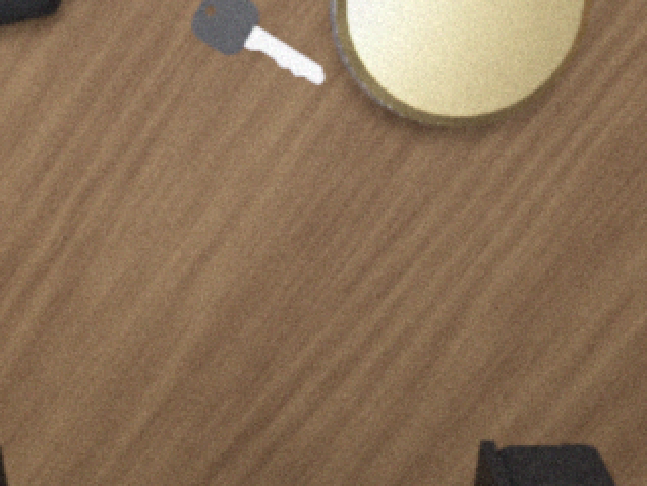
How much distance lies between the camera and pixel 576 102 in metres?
0.339

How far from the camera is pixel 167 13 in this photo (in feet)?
1.062

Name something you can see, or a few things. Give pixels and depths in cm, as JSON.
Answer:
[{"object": "key", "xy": [243, 31], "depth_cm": 32.4}]

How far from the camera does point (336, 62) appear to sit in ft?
1.085

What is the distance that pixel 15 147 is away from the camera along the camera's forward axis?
13.01 inches

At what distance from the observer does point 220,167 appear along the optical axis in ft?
1.104

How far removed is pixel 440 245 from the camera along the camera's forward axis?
13.66 inches
